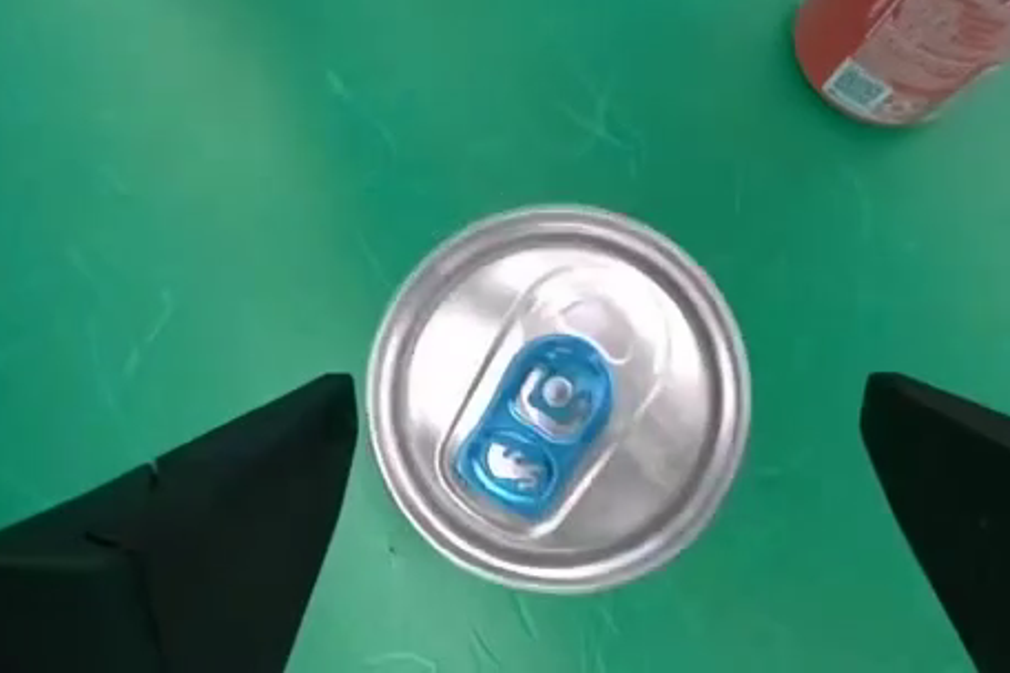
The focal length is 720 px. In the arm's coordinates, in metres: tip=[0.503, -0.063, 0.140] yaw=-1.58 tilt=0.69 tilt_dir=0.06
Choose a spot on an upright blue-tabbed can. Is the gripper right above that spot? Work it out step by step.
Upright blue-tabbed can: pixel (561, 401)
Going straight down, the gripper lands at: (611, 405)
Gap right in the image ≈ -0.008 m
Gap up in the image ≈ -0.001 m
Image right, in the arm's axes = (cos(yaw), sin(yaw)) = (cos(-1.58), sin(-1.58)) = (-0.009, -1.000)
Image up, in the arm's axes = (-sin(yaw), cos(yaw)) = (1.000, -0.009)
Move = gap right * image right + gap up * image up = -0.008 * (-0.009, -1.000) + (-0.001) * (1.000, -0.009) = (-0.001, 0.008) m
Goal = tip + move = (0.503, -0.063) + (-0.001, 0.008) = (0.502, -0.055) m
Distance to move = sqrt((-0.001)^2 + 0.008^2) = 0.008 m
Lined up (within 0.02 m)? 0.008 < 0.02, so yes
